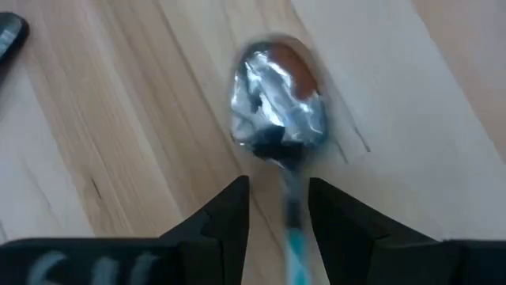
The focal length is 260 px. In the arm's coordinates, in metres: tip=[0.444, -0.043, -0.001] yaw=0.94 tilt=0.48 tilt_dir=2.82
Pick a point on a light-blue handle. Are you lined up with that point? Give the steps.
Light-blue handle: at (296, 257)
Spot straight below the gripper: (280, 187)
Gap right in the image ~ 0.006 m
Gap up in the image ~ -0.027 m
Image right, in the arm's axes = (cos(yaw), sin(yaw)) = (cos(0.94), sin(0.94)) = (0.590, 0.808)
Image up, in the arm's axes = (-sin(yaw), cos(yaw)) = (-0.808, 0.590)
Move = gap right * image right + gap up * image up = 0.006 * (0.590, 0.808) + (-0.027) * (-0.808, 0.590) = (0.025, -0.011) m
Target = tip + move = (0.444, -0.043) + (0.025, -0.011) = (0.469, -0.054) m
Distance to move = sqrt(0.025**2 + (-0.011)**2) = 0.027 m
Lined up (within 0.02 m)? 0.027 >= 0.02, so no
